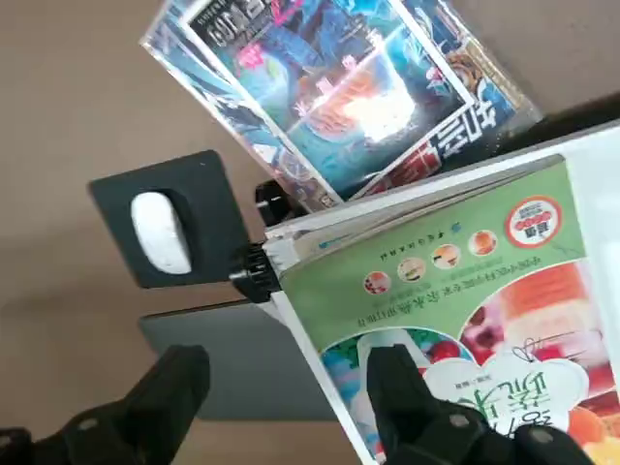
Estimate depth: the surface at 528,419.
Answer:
approximately 257 mm
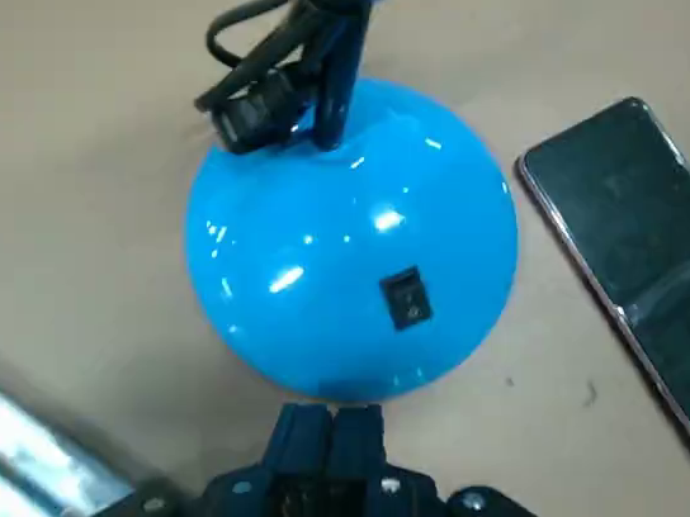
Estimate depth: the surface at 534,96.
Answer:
approximately 236 mm
